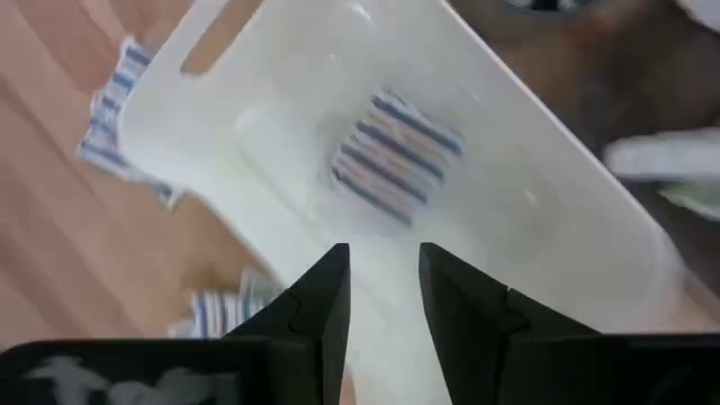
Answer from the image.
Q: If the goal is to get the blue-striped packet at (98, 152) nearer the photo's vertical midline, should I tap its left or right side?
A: left
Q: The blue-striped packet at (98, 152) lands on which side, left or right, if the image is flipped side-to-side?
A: right
